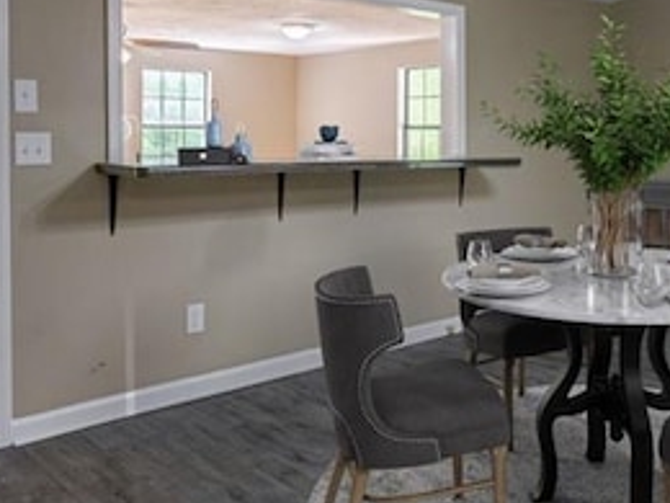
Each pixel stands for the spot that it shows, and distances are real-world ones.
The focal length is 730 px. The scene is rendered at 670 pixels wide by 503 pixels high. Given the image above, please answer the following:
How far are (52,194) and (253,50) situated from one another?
569 centimetres

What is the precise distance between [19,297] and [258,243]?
1091 millimetres

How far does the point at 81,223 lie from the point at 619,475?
243 cm

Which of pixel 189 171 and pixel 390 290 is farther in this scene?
pixel 390 290

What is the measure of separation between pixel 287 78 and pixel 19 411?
251 inches

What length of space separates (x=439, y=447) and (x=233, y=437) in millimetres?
1393

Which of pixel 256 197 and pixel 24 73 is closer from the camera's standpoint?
pixel 24 73

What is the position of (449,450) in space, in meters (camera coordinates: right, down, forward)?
(0.34, 0.55, 2.14)

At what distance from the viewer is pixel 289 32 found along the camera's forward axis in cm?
654

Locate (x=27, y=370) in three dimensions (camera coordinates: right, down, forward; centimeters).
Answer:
(-122, 45, 337)

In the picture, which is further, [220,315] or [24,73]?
[220,315]

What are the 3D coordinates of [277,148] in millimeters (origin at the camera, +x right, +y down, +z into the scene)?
(-668, -1300, 9143)

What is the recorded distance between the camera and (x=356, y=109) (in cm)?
837

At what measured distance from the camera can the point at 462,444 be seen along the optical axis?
7.09 ft

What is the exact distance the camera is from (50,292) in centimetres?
338

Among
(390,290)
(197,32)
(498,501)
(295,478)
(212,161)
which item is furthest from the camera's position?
(197,32)

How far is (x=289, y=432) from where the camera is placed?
11.0 ft

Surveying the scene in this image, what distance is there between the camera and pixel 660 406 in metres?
2.43

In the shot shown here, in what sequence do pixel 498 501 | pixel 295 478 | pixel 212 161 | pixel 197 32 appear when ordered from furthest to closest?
pixel 197 32 > pixel 212 161 > pixel 295 478 > pixel 498 501

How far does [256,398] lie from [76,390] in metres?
0.78

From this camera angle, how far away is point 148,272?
3.61m

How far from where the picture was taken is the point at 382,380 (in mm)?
2399

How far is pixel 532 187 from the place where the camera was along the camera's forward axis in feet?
16.4
